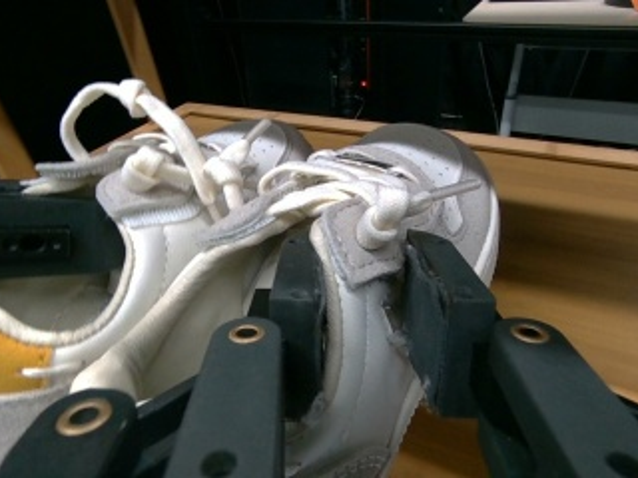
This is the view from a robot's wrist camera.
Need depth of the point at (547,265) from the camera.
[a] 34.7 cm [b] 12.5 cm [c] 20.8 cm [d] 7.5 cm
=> [c]
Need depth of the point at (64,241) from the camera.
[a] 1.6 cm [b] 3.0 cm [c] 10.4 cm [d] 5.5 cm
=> [c]
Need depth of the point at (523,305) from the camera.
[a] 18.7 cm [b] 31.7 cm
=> [a]
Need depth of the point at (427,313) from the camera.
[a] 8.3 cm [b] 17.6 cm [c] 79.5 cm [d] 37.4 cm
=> [a]
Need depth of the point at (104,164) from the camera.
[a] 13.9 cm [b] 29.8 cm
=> [a]
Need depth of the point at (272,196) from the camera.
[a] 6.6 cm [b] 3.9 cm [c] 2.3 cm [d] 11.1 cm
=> [d]
